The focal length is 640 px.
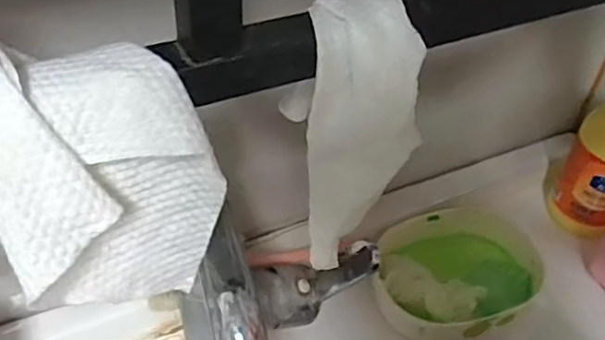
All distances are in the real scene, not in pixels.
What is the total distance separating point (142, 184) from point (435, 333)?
1.013 feet

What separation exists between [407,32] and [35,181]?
0.143 meters

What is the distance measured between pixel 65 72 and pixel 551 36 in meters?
0.400

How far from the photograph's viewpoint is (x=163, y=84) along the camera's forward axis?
8.66 inches

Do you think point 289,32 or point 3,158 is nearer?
point 3,158

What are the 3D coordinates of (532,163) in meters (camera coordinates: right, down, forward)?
(0.215, -0.006, 0.589)

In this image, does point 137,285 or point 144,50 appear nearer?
point 144,50

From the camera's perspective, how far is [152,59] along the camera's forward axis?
0.737 feet

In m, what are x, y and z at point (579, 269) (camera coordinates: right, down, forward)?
(0.237, 0.085, 0.534)

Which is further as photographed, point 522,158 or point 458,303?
point 522,158

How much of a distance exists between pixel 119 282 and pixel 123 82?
80 millimetres

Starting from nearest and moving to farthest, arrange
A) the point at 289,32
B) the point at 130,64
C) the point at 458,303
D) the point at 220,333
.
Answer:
the point at 130,64, the point at 289,32, the point at 220,333, the point at 458,303

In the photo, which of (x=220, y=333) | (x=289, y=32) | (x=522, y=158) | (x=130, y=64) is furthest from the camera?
(x=522, y=158)

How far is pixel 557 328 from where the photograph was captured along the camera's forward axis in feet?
1.683

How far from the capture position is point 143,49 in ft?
0.750

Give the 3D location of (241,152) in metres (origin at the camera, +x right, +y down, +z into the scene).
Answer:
(-0.040, -0.011, 0.419)

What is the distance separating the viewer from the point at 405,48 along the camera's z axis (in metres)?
0.244

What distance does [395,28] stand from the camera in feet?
0.807

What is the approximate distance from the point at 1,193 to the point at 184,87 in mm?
68

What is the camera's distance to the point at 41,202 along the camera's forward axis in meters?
0.205

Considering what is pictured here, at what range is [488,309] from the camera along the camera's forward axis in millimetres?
527

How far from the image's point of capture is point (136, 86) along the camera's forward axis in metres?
0.219
